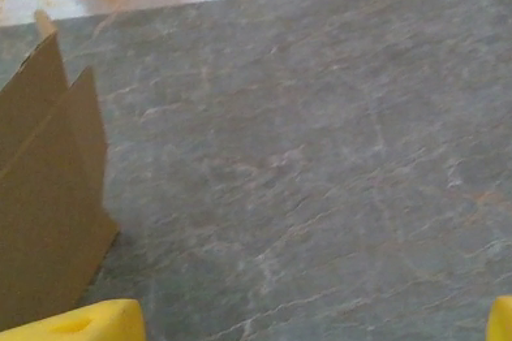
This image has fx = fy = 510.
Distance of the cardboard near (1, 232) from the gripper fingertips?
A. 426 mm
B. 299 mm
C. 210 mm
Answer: C
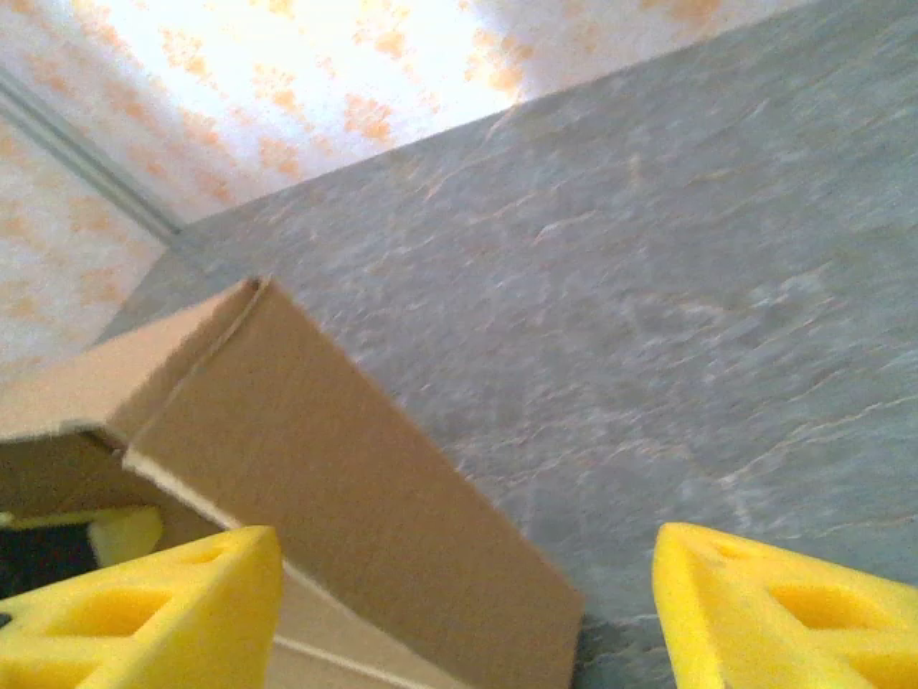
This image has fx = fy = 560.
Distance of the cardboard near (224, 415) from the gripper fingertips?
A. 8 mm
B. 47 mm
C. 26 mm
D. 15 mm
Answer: B
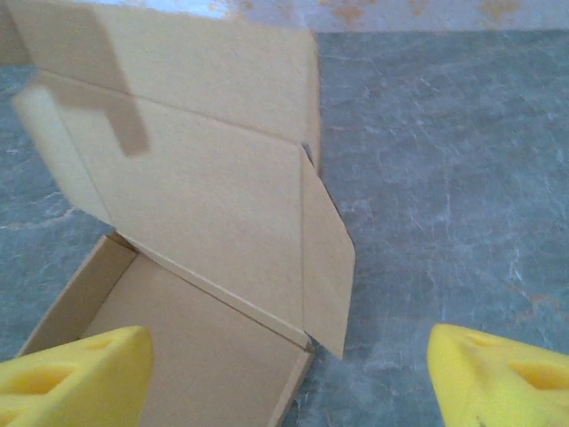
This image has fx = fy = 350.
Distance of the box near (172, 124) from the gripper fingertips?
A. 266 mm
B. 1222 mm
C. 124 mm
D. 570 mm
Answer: C
